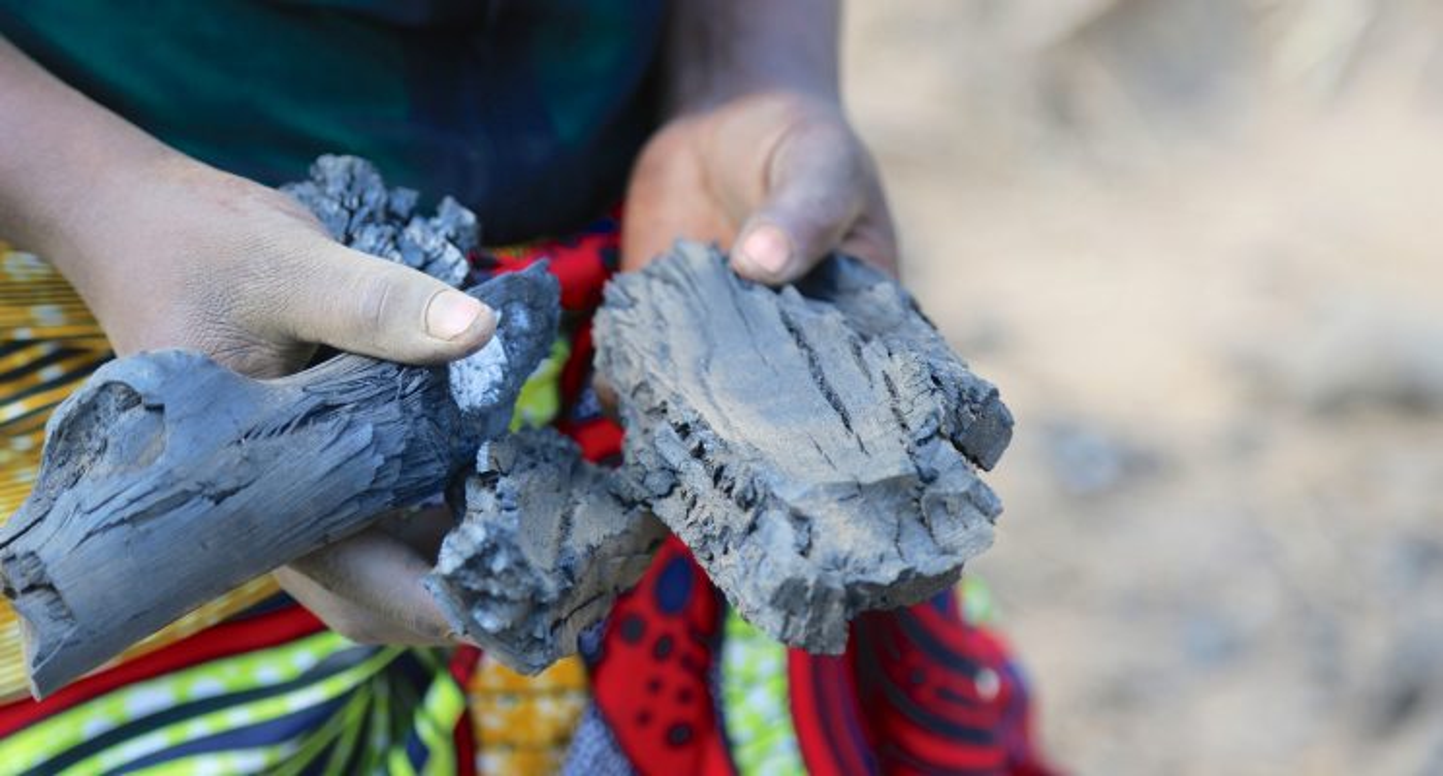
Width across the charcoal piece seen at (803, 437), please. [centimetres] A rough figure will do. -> 9
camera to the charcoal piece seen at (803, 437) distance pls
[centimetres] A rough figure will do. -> 57
